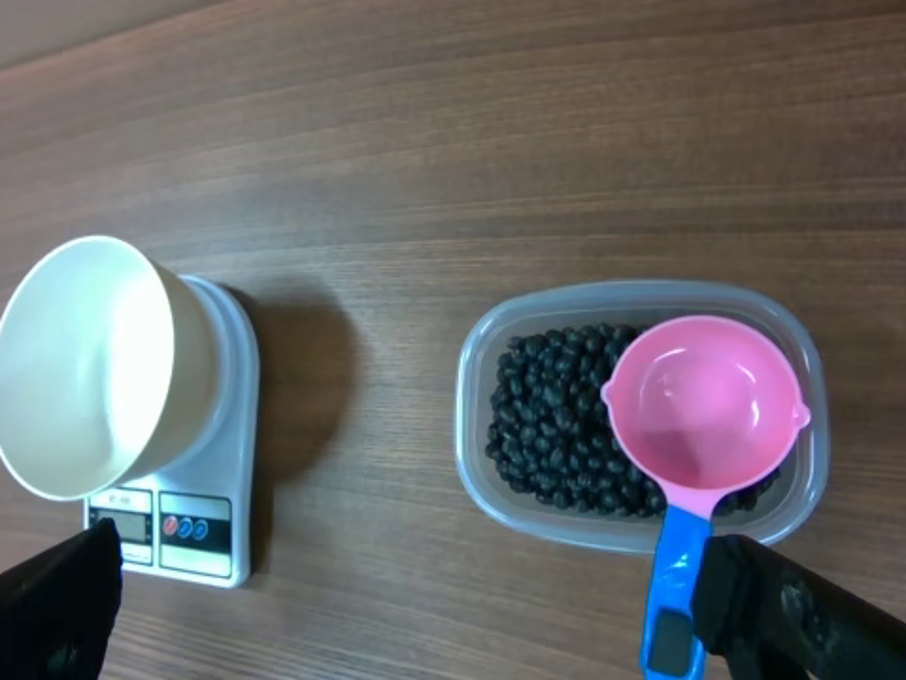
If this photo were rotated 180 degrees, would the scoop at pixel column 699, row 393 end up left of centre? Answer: Yes
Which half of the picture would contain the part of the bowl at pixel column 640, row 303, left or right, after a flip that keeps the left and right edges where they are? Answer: Right
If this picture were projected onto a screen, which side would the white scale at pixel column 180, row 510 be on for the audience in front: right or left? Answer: Left
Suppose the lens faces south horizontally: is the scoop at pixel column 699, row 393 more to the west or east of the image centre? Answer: West
